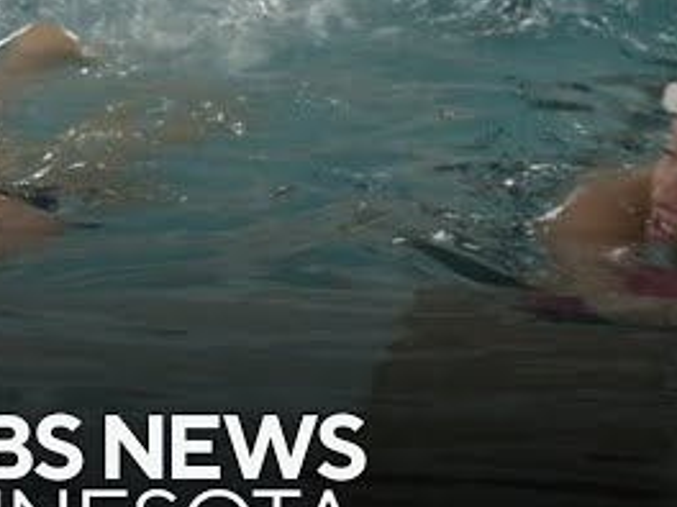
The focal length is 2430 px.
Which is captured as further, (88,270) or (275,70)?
(275,70)

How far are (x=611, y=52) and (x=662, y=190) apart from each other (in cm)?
185

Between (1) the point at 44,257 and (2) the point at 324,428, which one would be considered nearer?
(2) the point at 324,428

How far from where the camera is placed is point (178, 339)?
448 centimetres

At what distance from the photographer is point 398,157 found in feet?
18.9

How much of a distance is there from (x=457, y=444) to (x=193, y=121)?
2.14 meters

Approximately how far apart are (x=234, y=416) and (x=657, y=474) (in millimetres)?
710

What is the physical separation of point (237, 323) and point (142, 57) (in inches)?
82.7

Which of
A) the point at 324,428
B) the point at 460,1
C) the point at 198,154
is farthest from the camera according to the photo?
the point at 460,1

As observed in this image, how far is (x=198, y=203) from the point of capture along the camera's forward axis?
5.37 m

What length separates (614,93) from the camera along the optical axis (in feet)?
20.9

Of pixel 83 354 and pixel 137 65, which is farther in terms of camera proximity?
pixel 137 65

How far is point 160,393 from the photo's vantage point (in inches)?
164

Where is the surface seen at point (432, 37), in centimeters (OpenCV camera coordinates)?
(26, -60, 674)

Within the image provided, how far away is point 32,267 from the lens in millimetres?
4850

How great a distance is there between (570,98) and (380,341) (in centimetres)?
199

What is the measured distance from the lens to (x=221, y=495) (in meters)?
3.72

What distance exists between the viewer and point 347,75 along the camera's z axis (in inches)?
252

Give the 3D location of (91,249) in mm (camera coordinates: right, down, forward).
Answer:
(-508, -8, 4985)

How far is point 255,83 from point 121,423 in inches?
93.6

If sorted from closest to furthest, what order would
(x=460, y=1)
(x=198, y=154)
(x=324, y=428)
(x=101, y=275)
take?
(x=324, y=428) → (x=101, y=275) → (x=198, y=154) → (x=460, y=1)

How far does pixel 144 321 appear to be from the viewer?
4.58 m

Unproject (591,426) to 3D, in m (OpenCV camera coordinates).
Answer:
(0.42, 0.29, 4.08)
